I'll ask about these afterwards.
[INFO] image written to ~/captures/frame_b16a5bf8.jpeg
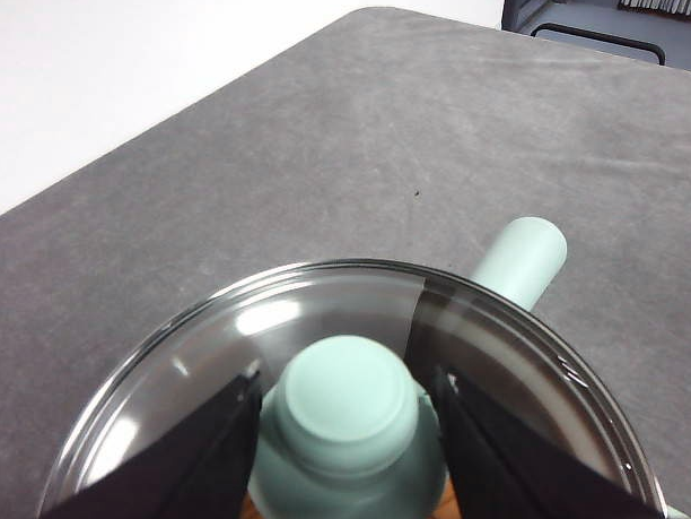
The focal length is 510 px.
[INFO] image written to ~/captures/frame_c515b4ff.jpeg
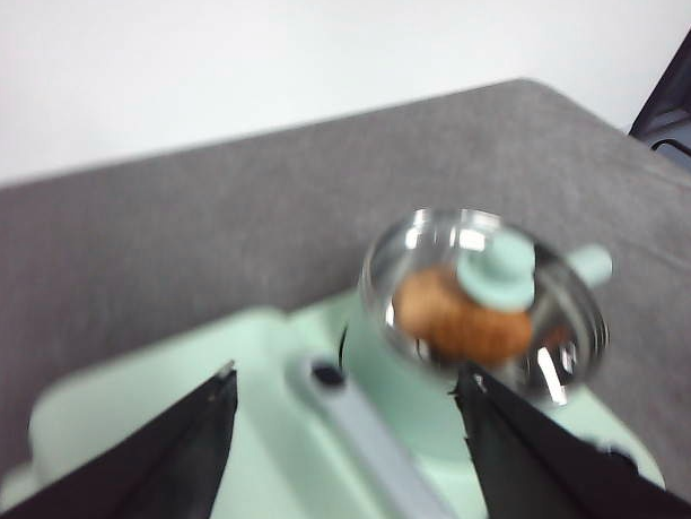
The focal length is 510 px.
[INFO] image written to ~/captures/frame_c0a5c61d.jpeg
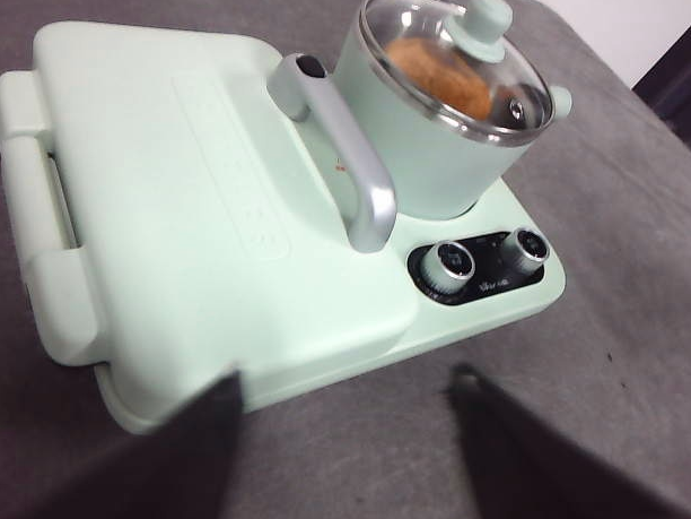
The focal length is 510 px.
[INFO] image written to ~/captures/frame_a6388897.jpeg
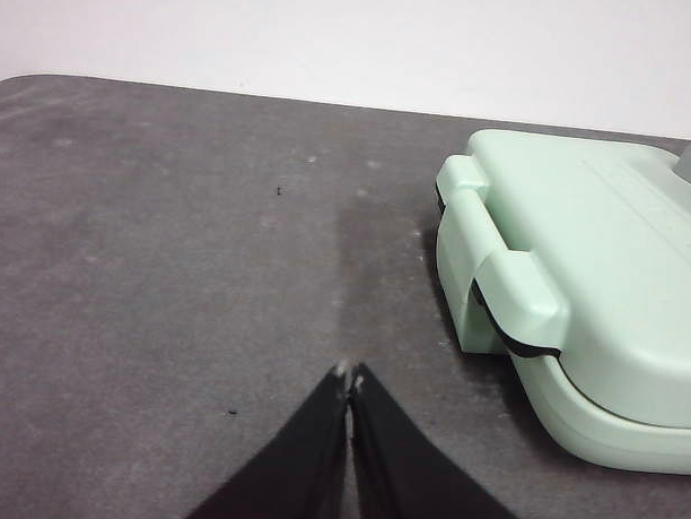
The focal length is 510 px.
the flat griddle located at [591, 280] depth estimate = 23 cm.
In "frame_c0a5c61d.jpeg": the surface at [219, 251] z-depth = 26 cm.
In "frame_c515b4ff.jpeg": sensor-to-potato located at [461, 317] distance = 33 cm.
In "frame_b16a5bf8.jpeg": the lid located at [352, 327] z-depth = 19 cm.
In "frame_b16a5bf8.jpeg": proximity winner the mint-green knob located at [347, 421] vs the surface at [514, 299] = The mint-green knob located at [347, 421].
